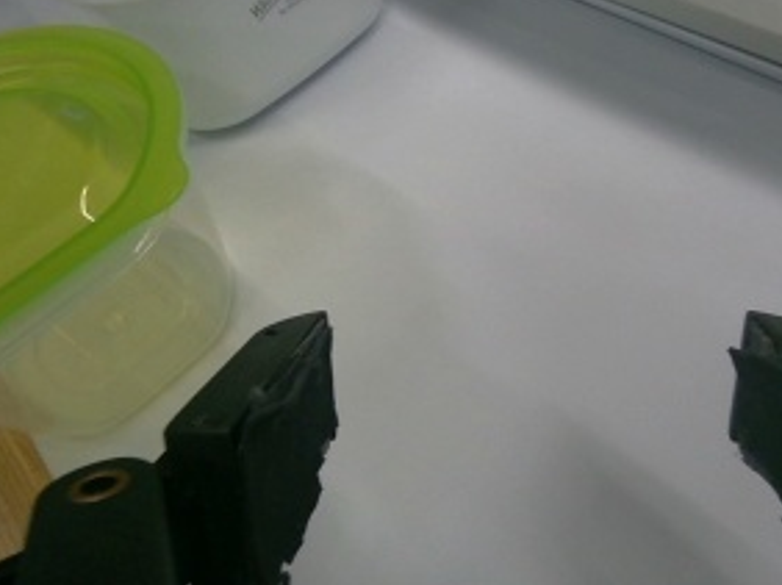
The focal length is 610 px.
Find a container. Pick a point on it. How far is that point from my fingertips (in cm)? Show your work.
Where the fingertips would meet: at (529, 350), depth: about 11.2 cm
Container: at (65, 281), depth: about 11.8 cm
Ahead = object depth - fingertip depth = 11.8 - 11.2 = 0.6 cm
Right of the fingertips: about -9.1 cm
Down from the fingertips: about -1.3 cm
Distance = sqrt(ahead^2 + right^2 + down^2) = sqrt(0.6^2 + (-9.1)^2 + (-1.3)^2) = 9.2 cm
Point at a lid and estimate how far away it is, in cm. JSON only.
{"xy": [40, 162], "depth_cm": 15.0}
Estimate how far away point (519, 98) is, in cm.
21.8
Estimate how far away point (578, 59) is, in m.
0.225
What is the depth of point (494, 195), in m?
0.193
